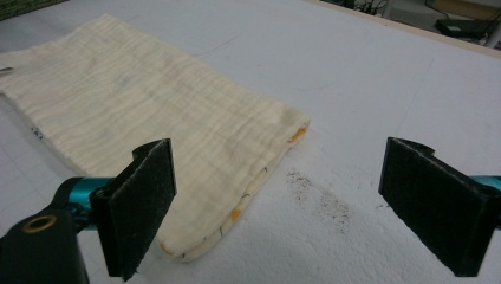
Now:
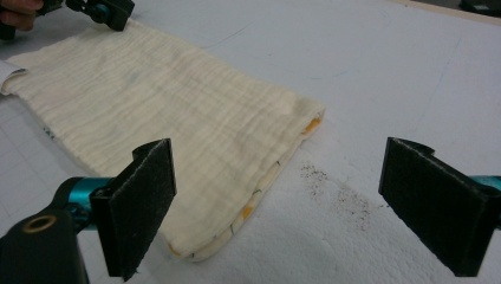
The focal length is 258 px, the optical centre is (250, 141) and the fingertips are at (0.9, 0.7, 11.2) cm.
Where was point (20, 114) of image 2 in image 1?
[6, 113]
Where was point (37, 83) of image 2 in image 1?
[25, 82]
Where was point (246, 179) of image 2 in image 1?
[235, 183]
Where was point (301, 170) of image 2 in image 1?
[287, 177]
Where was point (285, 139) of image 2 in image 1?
[273, 146]
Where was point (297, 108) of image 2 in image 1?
[285, 117]
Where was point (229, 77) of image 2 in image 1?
[220, 85]
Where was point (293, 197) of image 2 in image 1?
[279, 201]
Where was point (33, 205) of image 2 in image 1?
[20, 206]
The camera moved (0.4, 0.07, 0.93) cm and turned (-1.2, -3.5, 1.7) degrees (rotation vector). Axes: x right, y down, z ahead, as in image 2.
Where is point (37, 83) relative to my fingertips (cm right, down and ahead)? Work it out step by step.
Same point in image 1: (25, 82)
Lens distortion: small
With the camera's turn undone = (25, 82) rotated by (1.2, 3.5, -1.7) degrees = (49, 86)
Shift in x = 49 - 37 = 12 px
Pixels from centre = 49 - 250 = -201 px
Depth = (focal length · move right - pixels from centre · move ahead) / shift = (258 · 0.4 - (-201) · 0.93) / 12 = (103.2 - (-186.93)) / 12 = 290.13 / 12 = 24.2 cm
Right of the camera ≈ -20.2 cm
Down from the camera ≈ -5.5 cm
Offset = (right, down, depth) - fingertips = (-20.2, -5.5, 24.2) - (0.9, 0.7, 11.2) = (-21.1, -6.2, 13.0) cm
If I closed now, would that point be between the fingertips? no
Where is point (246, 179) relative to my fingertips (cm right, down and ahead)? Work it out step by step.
Same point in image 1: (235, 183)
Lens distortion: small
With the camera's turn undone = (235, 183) rotated by (1.2, 3.5, -1.7) degrees = (252, 178)
Shift in x = 252 - 246 = 6 px, too small to triangulate
Depth ≈ 16.6 cm
Right of the camera = (x - centre x) · depth / focal length = (246 - 250) · 16.6 / 258 = -0.3 cm
Down from the camera = (y - centre y) · depth / focal length = (179 - 141) · 16.6 / 258 = 2.4 cm
Offset = (right, down, depth) - fingertips = (-0.3, 2.4, 16.6) - (0.9, 0.7, 11.2) = (-1.2, 1.7, 5.4) cm
If I closed now, would that point be between the fingertips? no
